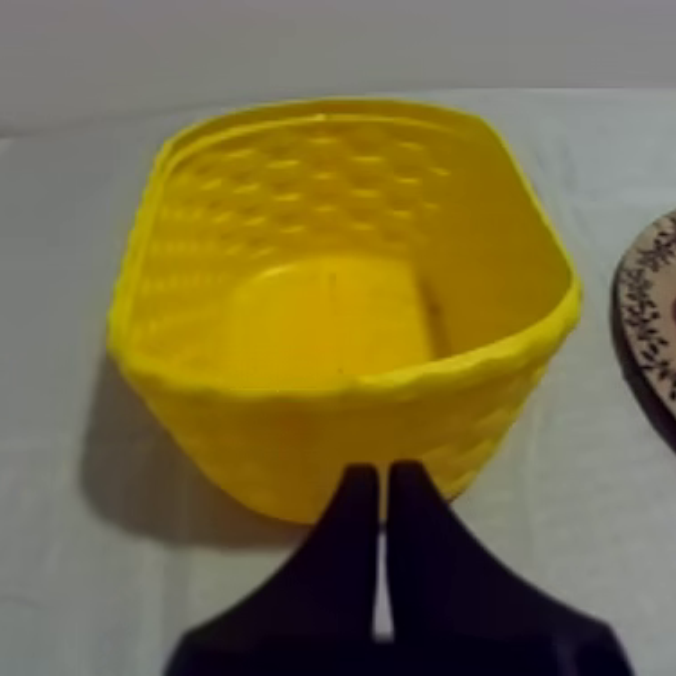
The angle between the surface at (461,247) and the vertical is 15 deg.
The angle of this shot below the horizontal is 44 deg.
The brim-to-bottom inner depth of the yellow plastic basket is 112 millimetres.
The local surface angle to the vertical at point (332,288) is 88 deg.
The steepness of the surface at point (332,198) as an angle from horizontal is 82 deg.
